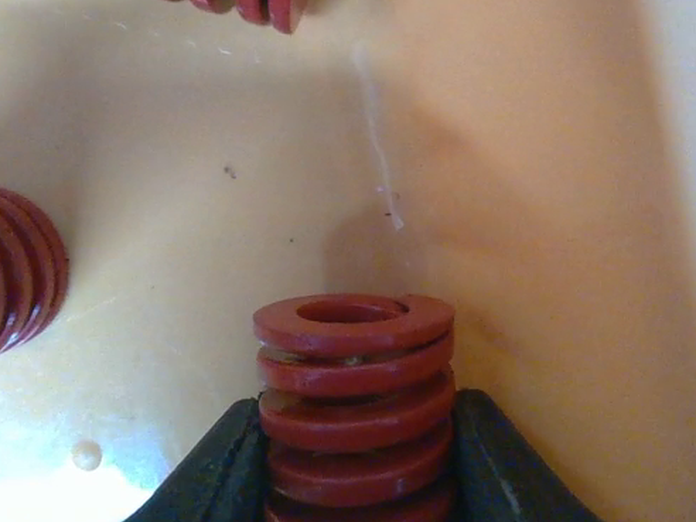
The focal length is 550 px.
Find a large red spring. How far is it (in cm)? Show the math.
Pixel: (357, 402)
Opposite edges: (268, 435), (451, 434)
Span in the image = √((451 - 268)² + (435 - 434)²) = 183 px
True span ≈ 2.7 cm
Distance = focal length · true span / span in the image = 550 · 2.7 / 183 = 8.1 cm
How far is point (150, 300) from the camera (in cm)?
10.0
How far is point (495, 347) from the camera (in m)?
0.105
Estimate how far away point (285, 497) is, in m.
0.078
